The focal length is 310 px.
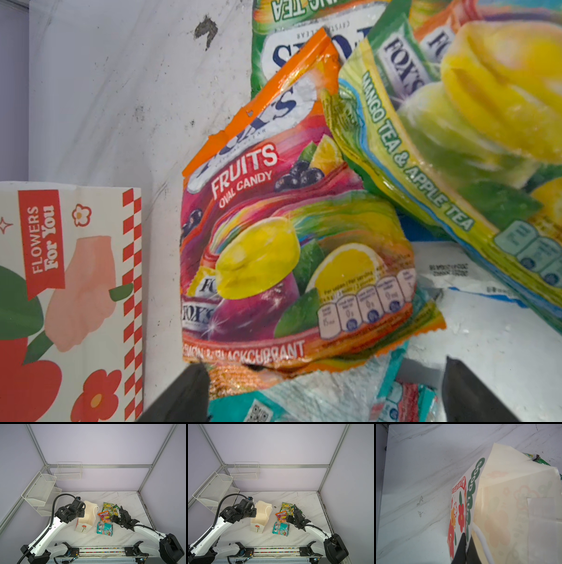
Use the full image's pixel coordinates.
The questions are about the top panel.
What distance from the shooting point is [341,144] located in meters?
0.132

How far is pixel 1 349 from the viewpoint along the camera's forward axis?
0.225m

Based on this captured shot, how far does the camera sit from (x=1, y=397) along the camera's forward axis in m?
0.228

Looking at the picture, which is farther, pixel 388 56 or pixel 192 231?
pixel 192 231

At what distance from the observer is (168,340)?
302 millimetres

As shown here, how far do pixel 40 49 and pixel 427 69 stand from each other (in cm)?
70.3

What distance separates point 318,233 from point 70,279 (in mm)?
214

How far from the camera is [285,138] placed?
0.158 metres

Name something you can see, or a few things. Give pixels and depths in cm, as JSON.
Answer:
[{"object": "orange-pink packet", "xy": [291, 242], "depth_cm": 13.6}]

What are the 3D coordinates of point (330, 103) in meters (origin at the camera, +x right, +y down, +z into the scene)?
(0.023, -0.046, 0.139)

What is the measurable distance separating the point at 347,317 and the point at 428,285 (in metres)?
0.048

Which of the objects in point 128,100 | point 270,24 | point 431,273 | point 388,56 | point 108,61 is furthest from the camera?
point 108,61

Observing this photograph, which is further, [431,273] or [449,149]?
[431,273]

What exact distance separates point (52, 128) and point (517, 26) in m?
0.619

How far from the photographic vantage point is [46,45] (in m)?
0.563

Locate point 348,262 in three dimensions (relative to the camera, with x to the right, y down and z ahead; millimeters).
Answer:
(27, 19, 123)

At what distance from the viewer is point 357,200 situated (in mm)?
132

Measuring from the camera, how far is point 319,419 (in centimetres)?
13.0
